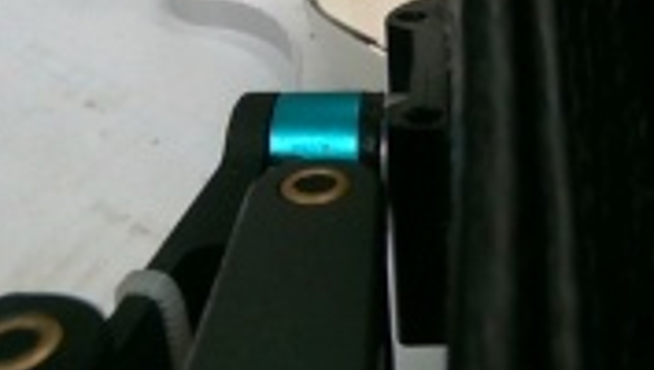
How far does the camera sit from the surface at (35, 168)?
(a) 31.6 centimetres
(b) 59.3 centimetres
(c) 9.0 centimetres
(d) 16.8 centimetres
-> a
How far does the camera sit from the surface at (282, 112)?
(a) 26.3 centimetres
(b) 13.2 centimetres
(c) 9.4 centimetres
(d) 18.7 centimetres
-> c
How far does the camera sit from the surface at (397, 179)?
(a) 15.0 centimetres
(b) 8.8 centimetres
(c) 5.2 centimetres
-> b
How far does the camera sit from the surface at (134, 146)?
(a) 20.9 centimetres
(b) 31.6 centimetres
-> b
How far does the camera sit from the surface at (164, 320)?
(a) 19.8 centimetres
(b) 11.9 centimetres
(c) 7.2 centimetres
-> c
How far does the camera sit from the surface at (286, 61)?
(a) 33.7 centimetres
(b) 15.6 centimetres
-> a
